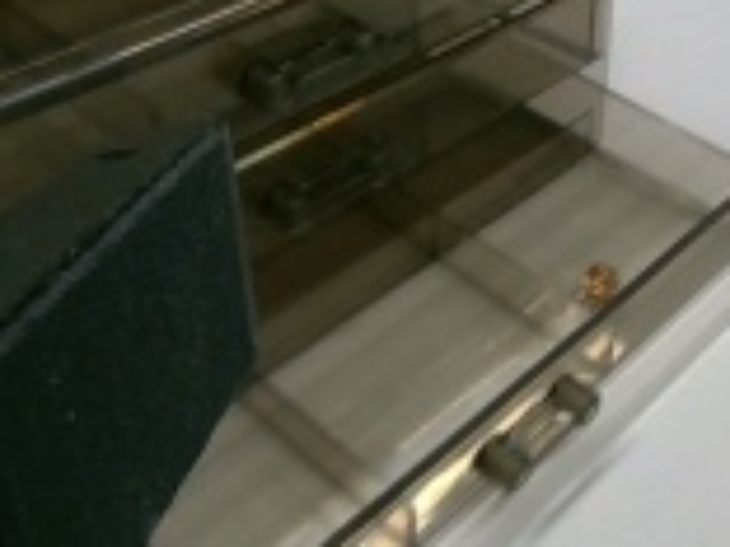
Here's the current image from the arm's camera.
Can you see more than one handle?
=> Yes, there is more than one handle in view.
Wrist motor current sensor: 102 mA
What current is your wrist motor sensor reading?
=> 102 mA
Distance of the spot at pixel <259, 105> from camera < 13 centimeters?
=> no
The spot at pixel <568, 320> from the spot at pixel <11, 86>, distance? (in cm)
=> about 15.3 centimeters
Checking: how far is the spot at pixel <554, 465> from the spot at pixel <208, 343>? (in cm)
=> about 17.6 centimeters
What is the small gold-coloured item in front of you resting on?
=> It is resting on the bottom of a see-through, greyish drawer.
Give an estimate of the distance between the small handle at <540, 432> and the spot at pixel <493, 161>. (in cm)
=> about 9.7 centimeters
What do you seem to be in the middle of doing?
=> Opening or closing a drawer
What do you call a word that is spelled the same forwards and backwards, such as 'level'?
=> A word like that is called a palindrome.
